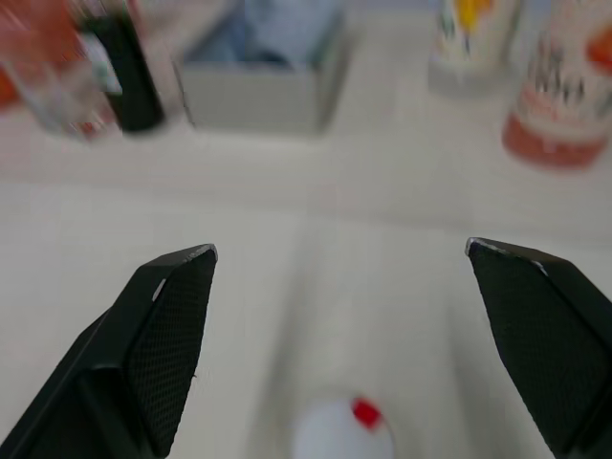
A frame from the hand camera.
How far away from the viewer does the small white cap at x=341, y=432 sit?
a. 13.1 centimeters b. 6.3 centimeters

a

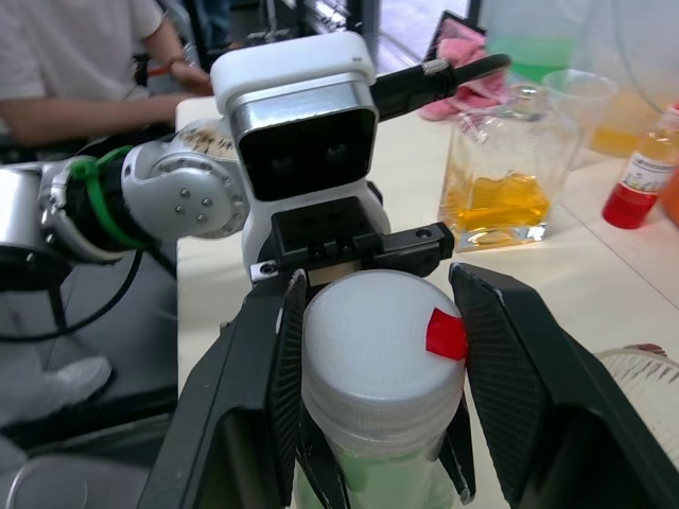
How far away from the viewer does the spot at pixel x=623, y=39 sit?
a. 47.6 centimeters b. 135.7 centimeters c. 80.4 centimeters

a

